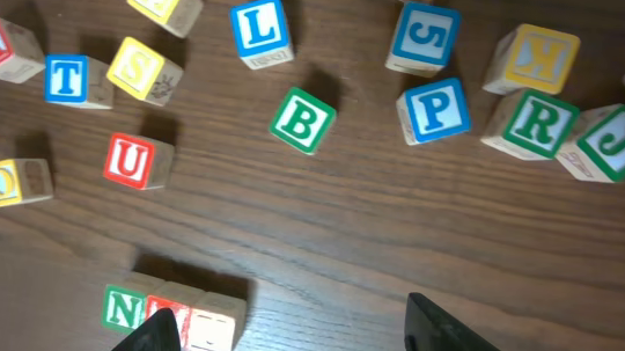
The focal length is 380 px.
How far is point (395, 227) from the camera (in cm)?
24.4
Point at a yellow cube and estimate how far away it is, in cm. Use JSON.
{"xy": [142, 73], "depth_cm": 23.3}
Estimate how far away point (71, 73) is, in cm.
24.0
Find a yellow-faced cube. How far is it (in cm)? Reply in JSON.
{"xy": [536, 51], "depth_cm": 19.6}
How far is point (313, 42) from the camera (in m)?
0.24
